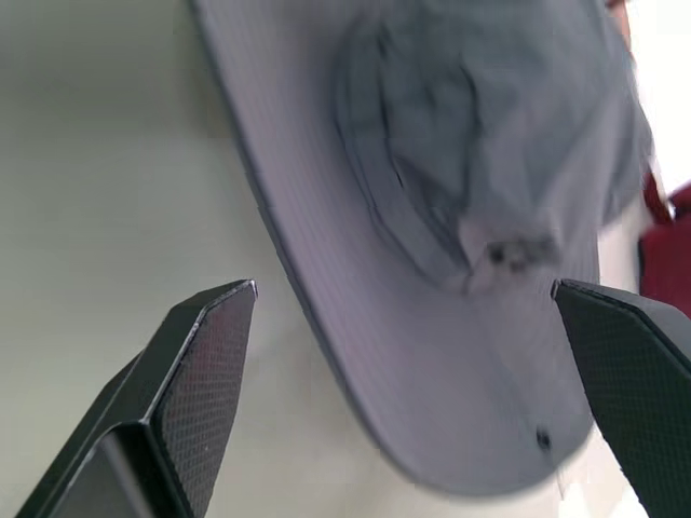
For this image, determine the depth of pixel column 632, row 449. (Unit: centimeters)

7.4 centimeters

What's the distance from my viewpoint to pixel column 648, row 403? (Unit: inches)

2.7 inches

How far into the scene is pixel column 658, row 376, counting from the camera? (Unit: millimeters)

67 millimeters

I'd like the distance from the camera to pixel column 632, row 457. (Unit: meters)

0.074 meters

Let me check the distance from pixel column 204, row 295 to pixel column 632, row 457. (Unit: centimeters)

8.2 centimeters

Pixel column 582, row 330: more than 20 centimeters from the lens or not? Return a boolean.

false

